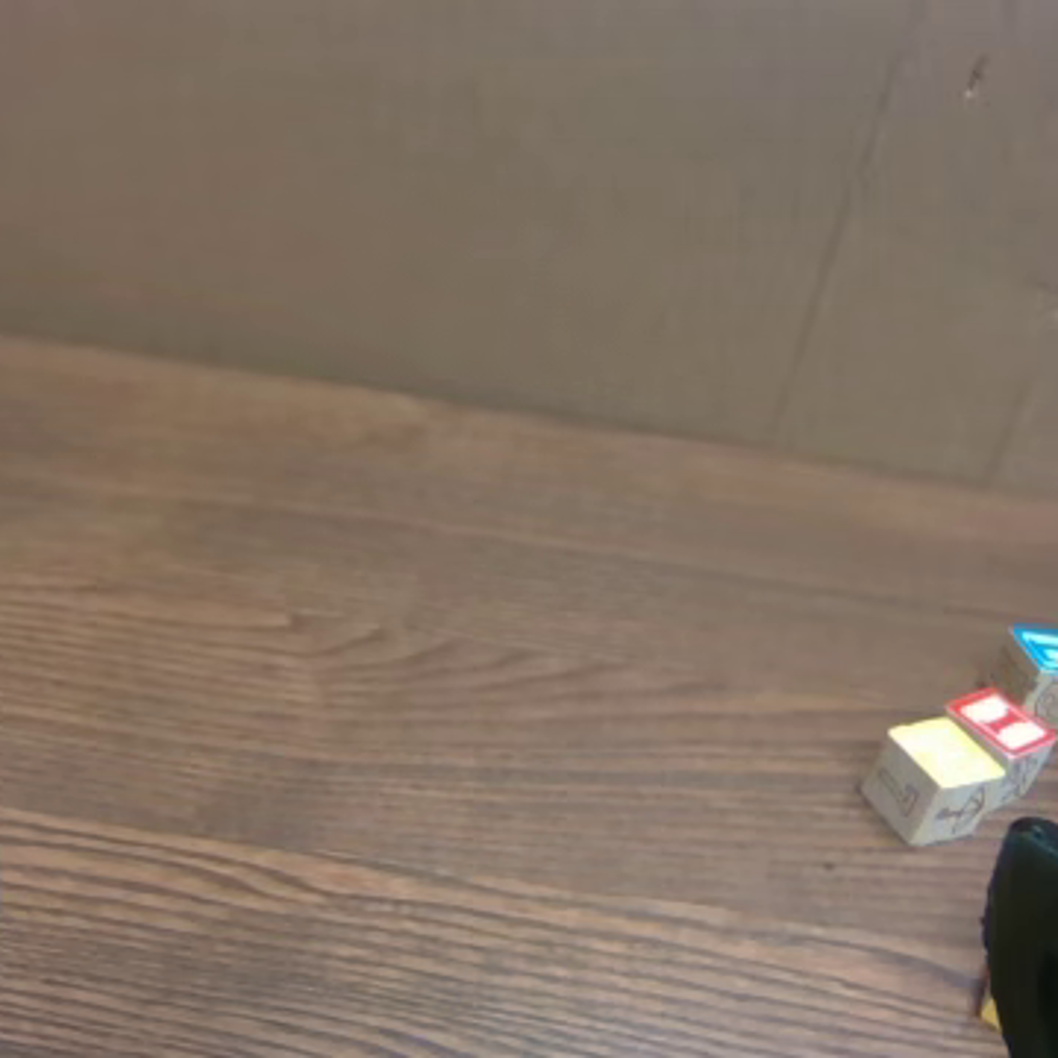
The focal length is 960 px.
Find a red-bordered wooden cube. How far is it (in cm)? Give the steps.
Position in the image: (1018, 739)
Edges: (986, 690), (1031, 785)
Span in the image = √((1031 - 986)² + (785 - 690)²) = 105 px
True span ≈ 3.7 cm
Depth = focal length × true span / span in the image = 960 × 3.7 / 105 = 33.8 cm
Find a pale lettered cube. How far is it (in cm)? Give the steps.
Position in the image: (933, 780)
Edges: (886, 740), (976, 824)
Span in the image = √((976 - 886)² + (824 - 740)²) = 123 px
True span ≈ 4.3 cm
Depth = focal length × true span / span in the image = 960 × 4.3 / 123 = 33.6 cm
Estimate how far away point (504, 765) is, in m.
0.341
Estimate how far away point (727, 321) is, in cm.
58.6
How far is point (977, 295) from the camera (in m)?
0.566
